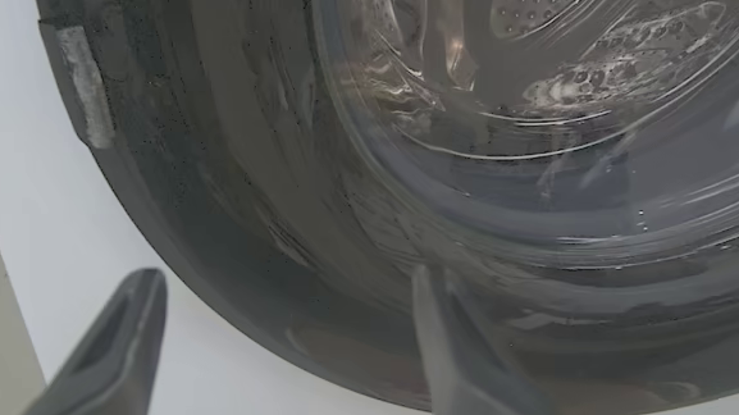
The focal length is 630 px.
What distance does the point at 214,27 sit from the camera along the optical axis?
0.23 meters

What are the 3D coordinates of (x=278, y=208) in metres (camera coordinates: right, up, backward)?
(-0.042, 0.000, -0.283)

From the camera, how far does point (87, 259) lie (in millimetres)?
313

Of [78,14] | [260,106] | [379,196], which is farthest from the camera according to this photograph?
[379,196]

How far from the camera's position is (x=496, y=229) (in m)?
0.35

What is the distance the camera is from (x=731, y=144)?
0.37 m

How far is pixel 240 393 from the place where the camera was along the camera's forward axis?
1.303 ft

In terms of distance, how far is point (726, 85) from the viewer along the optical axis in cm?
36.7

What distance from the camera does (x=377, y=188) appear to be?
30.8cm

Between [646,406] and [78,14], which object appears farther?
[646,406]

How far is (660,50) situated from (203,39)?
24.8cm

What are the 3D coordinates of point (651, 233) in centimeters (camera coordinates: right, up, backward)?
(15.4, -1.5, -36.4)

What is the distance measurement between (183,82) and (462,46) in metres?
0.15

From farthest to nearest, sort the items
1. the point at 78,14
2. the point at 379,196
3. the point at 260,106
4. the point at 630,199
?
the point at 630,199, the point at 379,196, the point at 260,106, the point at 78,14

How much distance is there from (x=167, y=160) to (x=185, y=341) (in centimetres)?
14.7

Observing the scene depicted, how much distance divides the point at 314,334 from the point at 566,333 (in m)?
0.14

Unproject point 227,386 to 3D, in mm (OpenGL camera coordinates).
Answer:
(-91, -114, -390)

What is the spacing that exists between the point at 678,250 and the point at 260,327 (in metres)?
0.23

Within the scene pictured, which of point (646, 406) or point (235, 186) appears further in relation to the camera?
point (646, 406)

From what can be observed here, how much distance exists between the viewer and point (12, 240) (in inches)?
11.81

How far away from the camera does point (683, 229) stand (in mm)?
363

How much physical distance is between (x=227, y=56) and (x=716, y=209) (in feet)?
0.91

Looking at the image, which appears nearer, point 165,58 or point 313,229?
point 165,58
